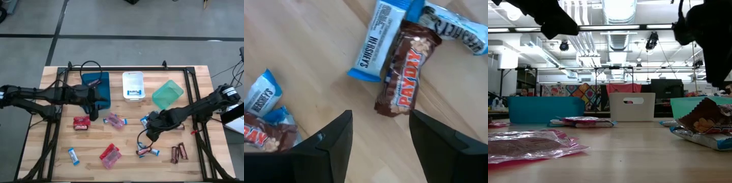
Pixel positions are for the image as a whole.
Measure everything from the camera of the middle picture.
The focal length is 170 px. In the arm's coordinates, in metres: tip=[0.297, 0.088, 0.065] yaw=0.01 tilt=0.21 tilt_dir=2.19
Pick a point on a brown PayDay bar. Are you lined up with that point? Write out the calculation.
Brown PayDay bar: at (407, 76)
Spot straight below the gripper: (387, 100)
Error right in the image: about 0.019 m
Error up in the image: about 0.023 m
Image right, in the arm's axes = (cos(yaw), sin(yaw)) = (cos(0.01), sin(0.01)) = (1.000, 0.010)
Image up, in the arm's axes = (-sin(yaw), cos(yaw)) = (-0.010, 1.000)
Move = error right * image right + error up * image up = 0.019 * (1.000, 0.010) + 0.023 * (-0.010, 1.000) = (0.019, 0.023) m
Goal = tip + move = (0.297, 0.088) + (0.019, 0.023) = (0.316, 0.111) m
Distance to move = sqrt(0.019^2 + 0.023^2) = 0.030 m
Lined up (within 0.02 m)? 0.030 >= 0.02, so no
